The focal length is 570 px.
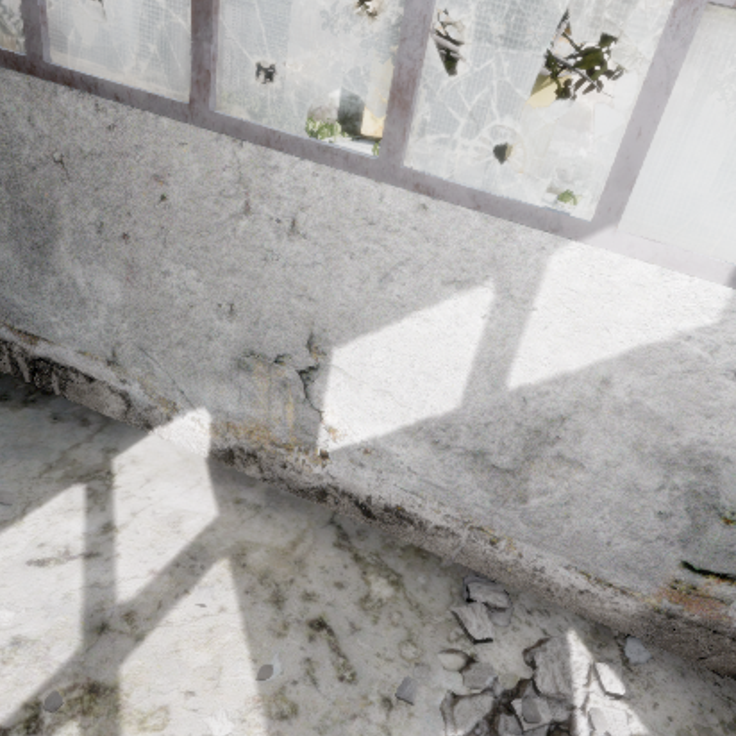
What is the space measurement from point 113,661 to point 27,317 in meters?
3.21

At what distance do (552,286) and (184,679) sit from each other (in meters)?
3.13

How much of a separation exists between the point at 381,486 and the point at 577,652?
6.08 ft

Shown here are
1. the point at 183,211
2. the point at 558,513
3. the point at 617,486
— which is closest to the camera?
the point at 617,486

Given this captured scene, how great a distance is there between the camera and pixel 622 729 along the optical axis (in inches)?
131

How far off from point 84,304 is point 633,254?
416cm

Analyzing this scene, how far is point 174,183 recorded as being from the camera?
13.5 feet

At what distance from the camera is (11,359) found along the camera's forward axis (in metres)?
5.53

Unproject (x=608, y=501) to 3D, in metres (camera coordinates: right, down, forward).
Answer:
(1.64, 0.91, 3.70)

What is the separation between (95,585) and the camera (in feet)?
12.2

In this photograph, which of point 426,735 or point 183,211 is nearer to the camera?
point 426,735

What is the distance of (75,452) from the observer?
4819 millimetres

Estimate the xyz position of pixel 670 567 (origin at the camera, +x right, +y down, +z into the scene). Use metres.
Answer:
(2.09, 1.38, 3.69)

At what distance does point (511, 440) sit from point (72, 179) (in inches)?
145

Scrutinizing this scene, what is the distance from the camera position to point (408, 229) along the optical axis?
3.58m

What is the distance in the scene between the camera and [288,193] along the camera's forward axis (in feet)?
12.5

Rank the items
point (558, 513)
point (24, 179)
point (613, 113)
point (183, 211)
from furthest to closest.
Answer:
point (613, 113), point (24, 179), point (183, 211), point (558, 513)

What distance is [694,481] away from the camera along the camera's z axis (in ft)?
11.2

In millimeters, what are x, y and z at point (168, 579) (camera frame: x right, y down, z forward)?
(-1321, 1436, 3851)

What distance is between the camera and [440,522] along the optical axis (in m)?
4.32

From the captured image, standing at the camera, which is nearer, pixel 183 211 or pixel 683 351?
pixel 683 351

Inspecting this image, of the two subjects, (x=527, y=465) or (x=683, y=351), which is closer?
(x=683, y=351)

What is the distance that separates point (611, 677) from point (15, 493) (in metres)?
4.39
